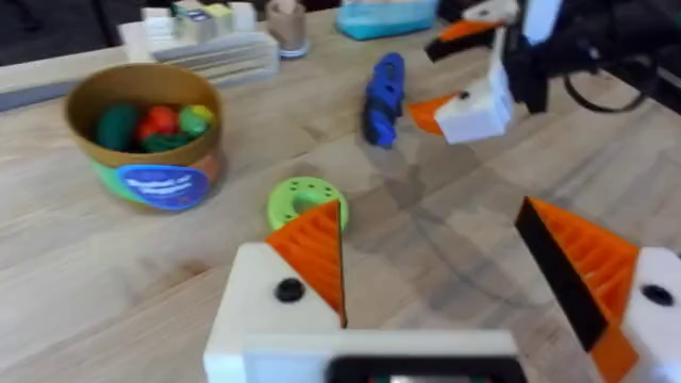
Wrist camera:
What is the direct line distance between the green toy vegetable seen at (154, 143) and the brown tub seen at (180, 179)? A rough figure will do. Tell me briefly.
~5 cm
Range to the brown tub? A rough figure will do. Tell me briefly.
36 cm or so.
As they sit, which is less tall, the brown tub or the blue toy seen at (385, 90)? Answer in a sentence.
It's the blue toy.
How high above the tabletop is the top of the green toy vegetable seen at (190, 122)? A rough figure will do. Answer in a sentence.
Its top is 11 cm up.
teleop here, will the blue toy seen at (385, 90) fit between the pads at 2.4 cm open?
no
